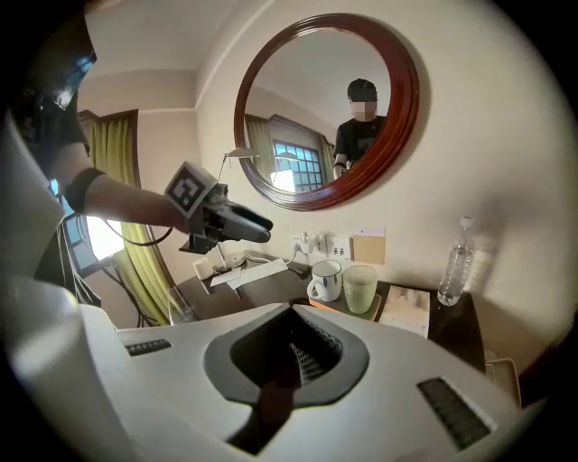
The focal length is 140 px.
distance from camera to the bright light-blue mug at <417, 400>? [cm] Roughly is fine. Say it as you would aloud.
can't see any bright light-blue mug
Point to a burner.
not found
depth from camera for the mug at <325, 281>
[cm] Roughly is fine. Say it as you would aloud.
thirty-one centimetres
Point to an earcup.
not in frame
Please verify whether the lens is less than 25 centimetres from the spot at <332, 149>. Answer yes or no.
no
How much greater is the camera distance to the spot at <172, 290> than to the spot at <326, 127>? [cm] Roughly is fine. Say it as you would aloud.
twenty centimetres
